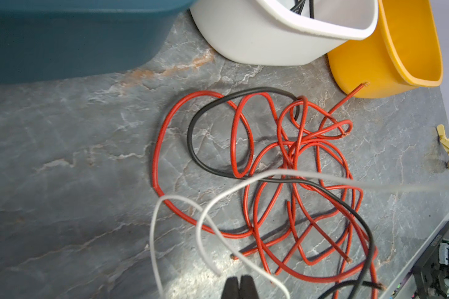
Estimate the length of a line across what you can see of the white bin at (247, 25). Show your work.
True span ≈ 14.2 cm
Edge pixels: (197, 27), (375, 27)
Apparent span = 375 - 197 = 178 px
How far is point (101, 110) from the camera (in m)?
0.120
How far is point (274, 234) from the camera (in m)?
0.174
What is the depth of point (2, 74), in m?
0.085
